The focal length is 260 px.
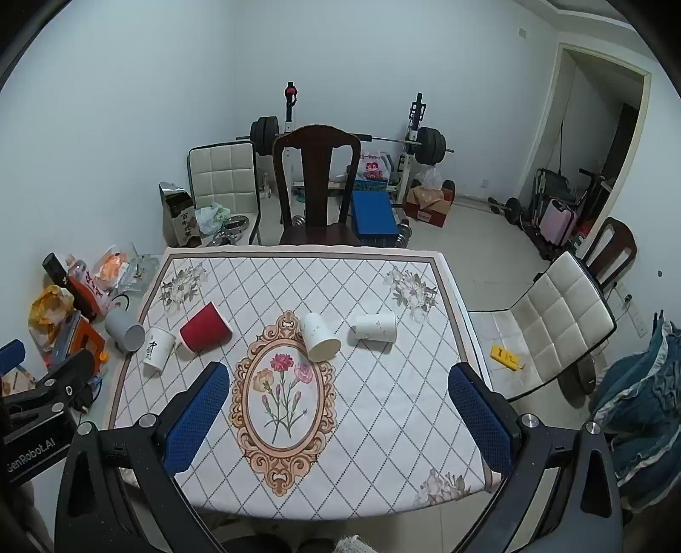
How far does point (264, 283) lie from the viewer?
2.278ft

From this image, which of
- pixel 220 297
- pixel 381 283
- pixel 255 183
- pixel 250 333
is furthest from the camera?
pixel 255 183

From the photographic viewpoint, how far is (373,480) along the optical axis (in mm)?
396

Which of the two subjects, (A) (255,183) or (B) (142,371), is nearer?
(B) (142,371)

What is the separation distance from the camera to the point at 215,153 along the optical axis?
1.203 meters

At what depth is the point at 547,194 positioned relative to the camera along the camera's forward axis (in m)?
2.084

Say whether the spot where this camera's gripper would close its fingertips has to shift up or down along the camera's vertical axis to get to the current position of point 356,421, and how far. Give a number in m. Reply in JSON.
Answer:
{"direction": "down", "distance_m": 0.229}

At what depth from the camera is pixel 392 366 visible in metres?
0.563

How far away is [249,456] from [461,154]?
2844 mm

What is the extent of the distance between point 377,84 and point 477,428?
2.398 m

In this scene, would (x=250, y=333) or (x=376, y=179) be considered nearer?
(x=250, y=333)

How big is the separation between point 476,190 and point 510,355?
2300 mm

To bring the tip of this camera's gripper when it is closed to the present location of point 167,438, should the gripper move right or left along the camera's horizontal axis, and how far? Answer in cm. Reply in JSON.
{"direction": "left", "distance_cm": 5.3}

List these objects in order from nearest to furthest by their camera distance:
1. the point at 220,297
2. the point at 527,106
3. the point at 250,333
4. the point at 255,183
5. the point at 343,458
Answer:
the point at 343,458 < the point at 250,333 < the point at 220,297 < the point at 255,183 < the point at 527,106

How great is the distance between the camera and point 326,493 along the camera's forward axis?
0.376m

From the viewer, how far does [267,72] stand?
1.535 meters

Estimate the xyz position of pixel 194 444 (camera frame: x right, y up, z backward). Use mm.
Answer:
(-52, -56, -72)

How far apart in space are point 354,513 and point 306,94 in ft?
8.096

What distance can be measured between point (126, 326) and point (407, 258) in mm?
819

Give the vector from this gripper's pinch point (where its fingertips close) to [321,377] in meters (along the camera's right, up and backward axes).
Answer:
(-0.038, -0.151, -0.407)

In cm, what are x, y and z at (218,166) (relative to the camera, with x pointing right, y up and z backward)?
(-67.0, 68.7, -124.9)

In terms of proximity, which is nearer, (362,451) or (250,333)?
(362,451)

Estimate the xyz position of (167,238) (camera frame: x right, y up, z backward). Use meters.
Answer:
(-0.887, 0.260, -1.142)

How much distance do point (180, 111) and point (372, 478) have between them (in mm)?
1684

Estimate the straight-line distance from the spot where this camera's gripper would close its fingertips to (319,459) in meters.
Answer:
0.411

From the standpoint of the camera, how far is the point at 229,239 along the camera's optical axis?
50.40 inches

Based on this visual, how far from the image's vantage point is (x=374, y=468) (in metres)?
0.413
